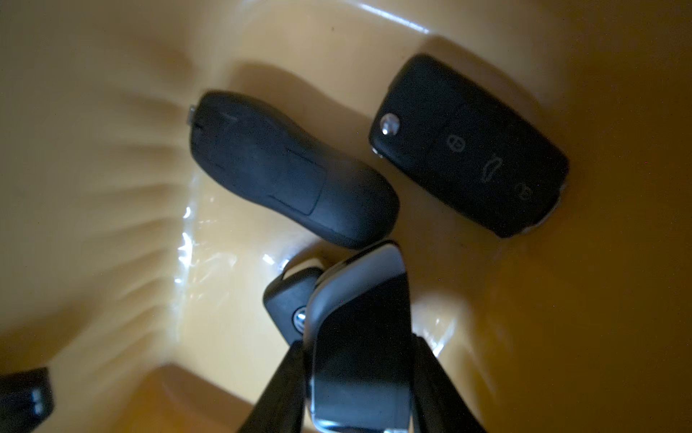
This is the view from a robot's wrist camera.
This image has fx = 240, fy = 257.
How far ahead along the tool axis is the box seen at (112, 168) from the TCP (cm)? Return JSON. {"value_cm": 1.0}
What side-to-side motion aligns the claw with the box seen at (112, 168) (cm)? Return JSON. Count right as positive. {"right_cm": -7.4}
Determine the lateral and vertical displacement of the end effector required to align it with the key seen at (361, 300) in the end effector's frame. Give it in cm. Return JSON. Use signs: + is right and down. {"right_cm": 0.3, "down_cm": -3.2}
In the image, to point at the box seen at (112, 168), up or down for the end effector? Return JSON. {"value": "up"}
